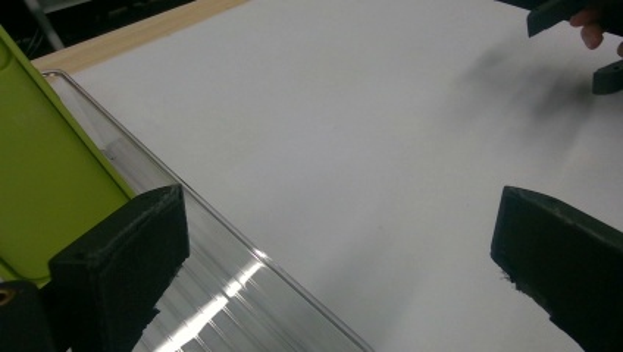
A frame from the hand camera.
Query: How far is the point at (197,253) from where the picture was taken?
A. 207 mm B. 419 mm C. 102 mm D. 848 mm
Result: A
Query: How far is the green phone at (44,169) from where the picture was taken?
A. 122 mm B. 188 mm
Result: B
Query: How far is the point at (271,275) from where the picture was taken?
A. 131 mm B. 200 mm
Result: B
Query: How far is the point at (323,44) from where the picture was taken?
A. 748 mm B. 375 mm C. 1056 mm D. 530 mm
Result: B
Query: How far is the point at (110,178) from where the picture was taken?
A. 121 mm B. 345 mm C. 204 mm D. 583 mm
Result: C
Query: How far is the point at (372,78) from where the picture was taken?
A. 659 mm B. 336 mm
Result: B
